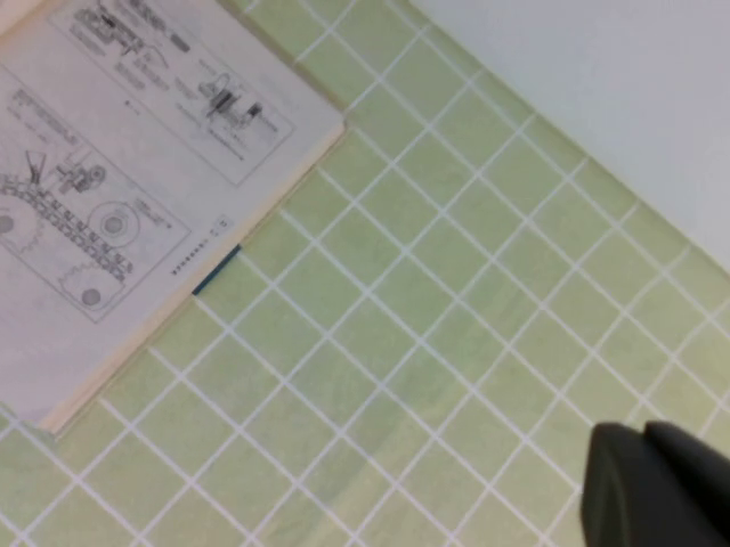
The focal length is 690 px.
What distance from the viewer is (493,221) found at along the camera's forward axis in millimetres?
467

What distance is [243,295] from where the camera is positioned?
42.6 centimetres

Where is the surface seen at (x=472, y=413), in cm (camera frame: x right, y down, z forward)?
(7.0, 7.9, 44.0)

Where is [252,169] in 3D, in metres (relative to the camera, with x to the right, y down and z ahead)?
(-0.068, -0.074, 0.426)

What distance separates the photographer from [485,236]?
1.525 feet

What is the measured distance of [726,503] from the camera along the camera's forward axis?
0.090 meters

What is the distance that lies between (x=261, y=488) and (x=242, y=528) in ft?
0.079

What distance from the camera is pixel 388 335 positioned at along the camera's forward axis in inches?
17.30

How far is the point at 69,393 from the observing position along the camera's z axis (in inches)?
14.92

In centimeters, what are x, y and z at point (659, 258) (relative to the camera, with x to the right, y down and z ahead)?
(20.5, -2.1, 48.2)

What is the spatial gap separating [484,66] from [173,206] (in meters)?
0.232

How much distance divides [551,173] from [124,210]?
0.921ft

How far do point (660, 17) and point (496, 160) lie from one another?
5.58 inches

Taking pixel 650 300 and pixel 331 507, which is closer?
pixel 331 507

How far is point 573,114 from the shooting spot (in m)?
0.468

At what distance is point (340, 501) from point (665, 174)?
0.295 m

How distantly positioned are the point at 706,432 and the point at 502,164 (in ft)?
0.744

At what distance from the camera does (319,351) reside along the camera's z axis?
0.429m

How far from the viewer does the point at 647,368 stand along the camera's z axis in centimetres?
47.0

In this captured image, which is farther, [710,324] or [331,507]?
[710,324]

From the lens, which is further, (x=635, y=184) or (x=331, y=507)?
(x=635, y=184)
